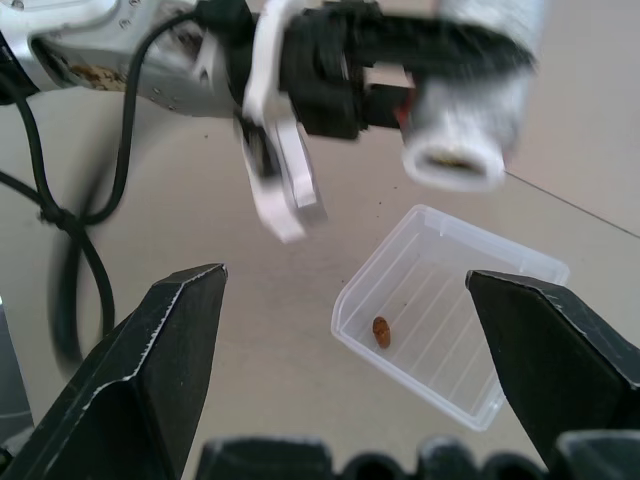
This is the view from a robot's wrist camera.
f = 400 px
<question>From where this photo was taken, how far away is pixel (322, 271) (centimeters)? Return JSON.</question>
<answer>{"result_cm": 31.4}</answer>
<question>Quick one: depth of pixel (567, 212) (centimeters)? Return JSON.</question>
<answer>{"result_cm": 30.7}</answer>
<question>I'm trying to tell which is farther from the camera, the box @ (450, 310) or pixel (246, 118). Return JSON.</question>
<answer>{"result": "box @ (450, 310)"}</answer>
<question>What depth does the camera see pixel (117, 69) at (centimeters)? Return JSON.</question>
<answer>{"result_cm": 19.0}</answer>
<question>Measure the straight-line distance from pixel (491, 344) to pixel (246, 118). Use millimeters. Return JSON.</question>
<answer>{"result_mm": 117}</answer>
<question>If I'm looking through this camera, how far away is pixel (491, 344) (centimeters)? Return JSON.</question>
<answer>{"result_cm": 9.2}</answer>
